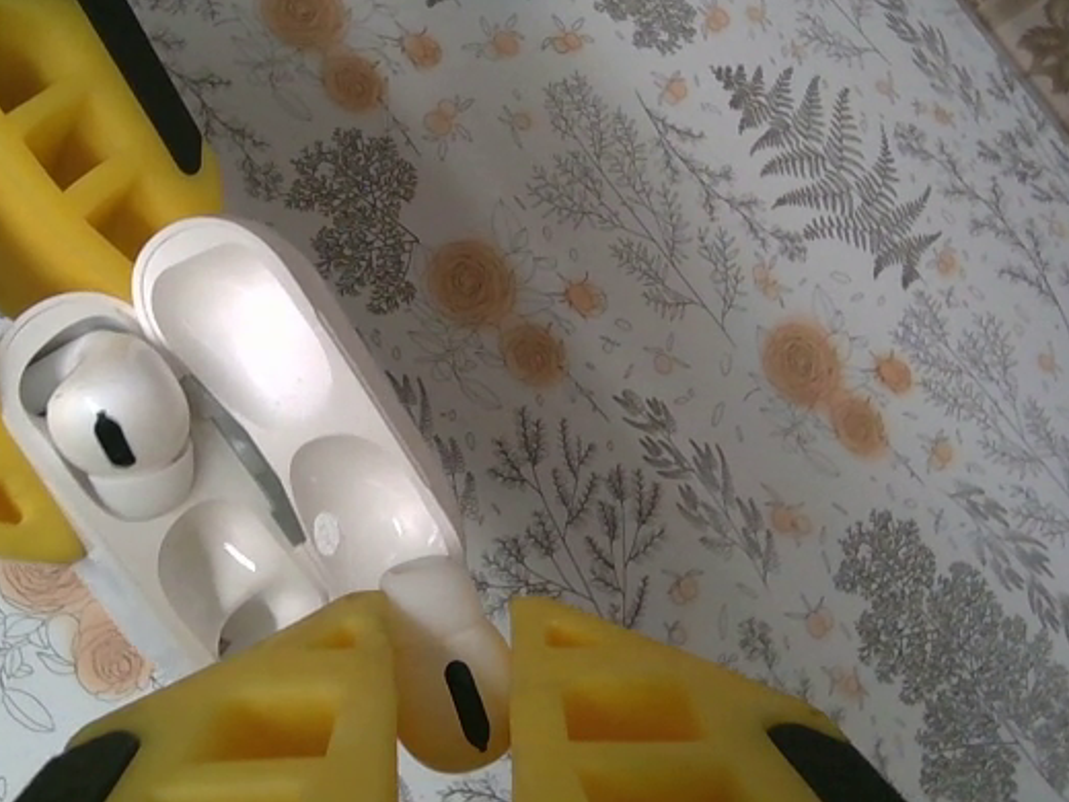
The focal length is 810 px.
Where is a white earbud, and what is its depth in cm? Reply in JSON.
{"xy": [116, 406], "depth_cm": 9.0}
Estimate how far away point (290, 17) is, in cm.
36.5
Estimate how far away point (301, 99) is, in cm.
35.6
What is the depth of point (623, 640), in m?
0.08
